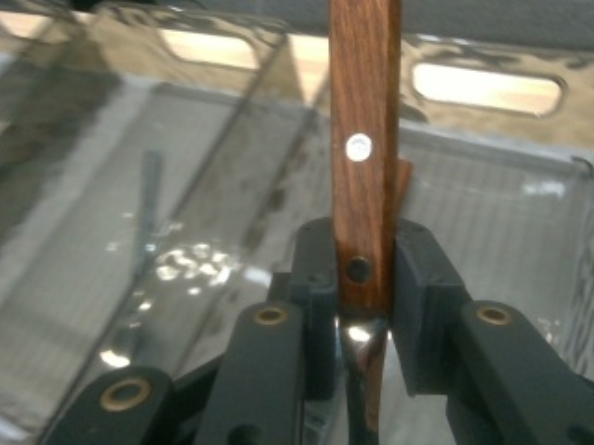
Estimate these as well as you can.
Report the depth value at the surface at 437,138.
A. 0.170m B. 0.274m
B
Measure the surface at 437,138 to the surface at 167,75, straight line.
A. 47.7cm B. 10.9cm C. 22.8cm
C
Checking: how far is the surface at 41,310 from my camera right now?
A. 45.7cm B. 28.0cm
B
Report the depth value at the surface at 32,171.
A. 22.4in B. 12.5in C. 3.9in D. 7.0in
B
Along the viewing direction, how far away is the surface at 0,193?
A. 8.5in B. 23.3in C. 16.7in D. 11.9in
D
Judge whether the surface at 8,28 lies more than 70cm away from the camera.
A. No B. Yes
A
